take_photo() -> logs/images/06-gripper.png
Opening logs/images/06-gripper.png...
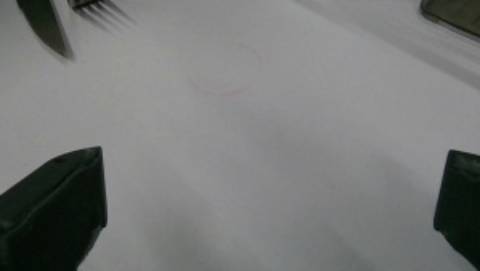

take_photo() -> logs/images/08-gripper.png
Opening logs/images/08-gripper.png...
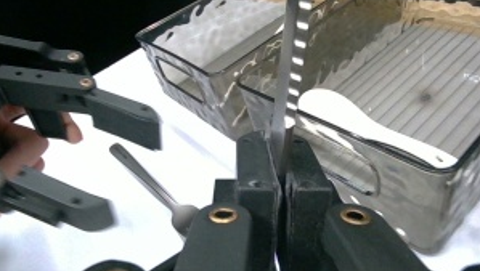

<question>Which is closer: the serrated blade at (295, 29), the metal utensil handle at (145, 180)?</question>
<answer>the serrated blade</answer>
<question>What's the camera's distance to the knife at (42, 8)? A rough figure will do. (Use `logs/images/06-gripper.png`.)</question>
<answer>approx. 23 cm</answer>
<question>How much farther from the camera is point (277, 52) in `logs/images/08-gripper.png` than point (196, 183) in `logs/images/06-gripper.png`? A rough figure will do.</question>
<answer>15 cm</answer>
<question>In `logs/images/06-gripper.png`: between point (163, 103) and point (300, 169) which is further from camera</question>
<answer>point (163, 103)</answer>
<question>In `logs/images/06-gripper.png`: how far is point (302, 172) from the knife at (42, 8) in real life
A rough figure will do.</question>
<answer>approx. 21 cm</answer>
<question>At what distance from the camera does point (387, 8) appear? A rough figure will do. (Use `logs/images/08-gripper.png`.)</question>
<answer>approx. 36 cm</answer>
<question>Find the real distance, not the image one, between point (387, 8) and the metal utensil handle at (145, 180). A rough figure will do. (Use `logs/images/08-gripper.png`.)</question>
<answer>approx. 29 cm</answer>
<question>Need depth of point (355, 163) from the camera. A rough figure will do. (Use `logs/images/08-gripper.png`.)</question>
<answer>approx. 20 cm</answer>
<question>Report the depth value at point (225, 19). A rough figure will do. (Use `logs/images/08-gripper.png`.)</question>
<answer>approx. 44 cm</answer>
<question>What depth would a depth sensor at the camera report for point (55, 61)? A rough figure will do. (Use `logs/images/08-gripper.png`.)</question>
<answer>approx. 19 cm</answer>
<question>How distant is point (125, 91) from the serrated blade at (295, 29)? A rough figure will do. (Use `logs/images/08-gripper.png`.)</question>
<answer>approx. 41 cm</answer>
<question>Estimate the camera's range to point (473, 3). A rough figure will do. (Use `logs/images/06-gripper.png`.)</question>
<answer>approx. 17 cm</answer>
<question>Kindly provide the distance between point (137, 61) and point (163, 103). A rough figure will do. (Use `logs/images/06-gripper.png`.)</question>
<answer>approx. 4 cm</answer>
